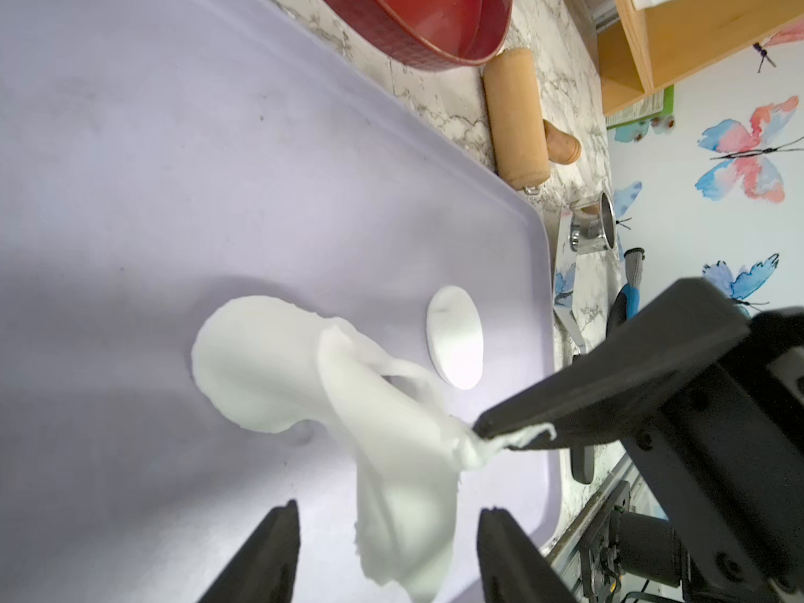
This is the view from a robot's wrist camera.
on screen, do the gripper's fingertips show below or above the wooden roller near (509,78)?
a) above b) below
b)
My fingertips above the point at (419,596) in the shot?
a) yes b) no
a)
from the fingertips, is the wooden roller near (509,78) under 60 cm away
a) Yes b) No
a)
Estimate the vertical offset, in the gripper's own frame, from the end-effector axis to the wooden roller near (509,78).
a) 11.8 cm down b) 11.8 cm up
b)
